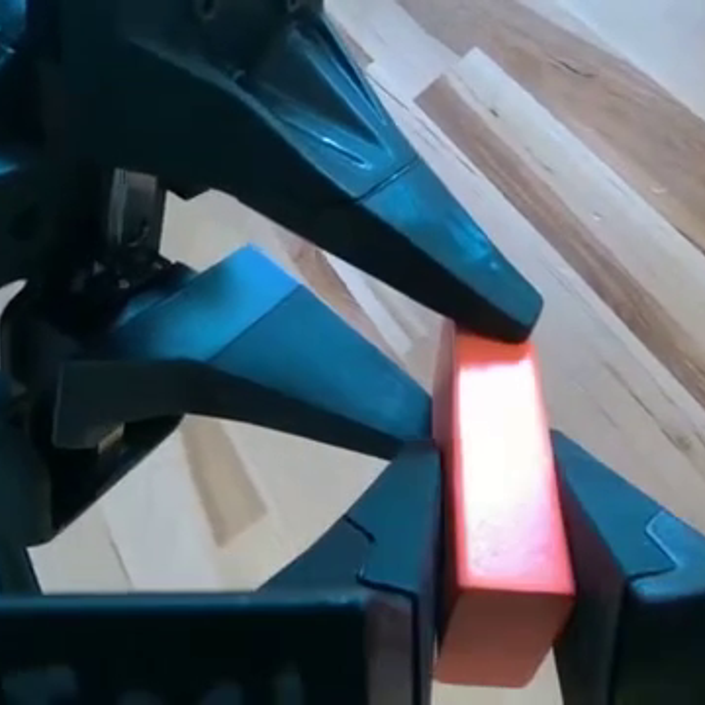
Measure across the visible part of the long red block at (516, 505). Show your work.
Actual span ≈ 1.4 cm
Opposite edges: (450, 506), (559, 505)
Span in the image = √((559 - 450)² + (506 - 505)²) = 109 px
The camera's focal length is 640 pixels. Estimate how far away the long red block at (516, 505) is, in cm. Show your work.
Distance from the camera = focal length × actual span / span in the image = 640 × 1.4 / 109 = 8.2 cm
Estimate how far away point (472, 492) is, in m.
0.08
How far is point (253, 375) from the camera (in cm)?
11.7
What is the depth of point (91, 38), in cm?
8.9
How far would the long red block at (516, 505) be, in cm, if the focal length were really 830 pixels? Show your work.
Distance from the camera = focal length × actual span / span in the image = 830 × 1.4 / 109 = 10.7 cm
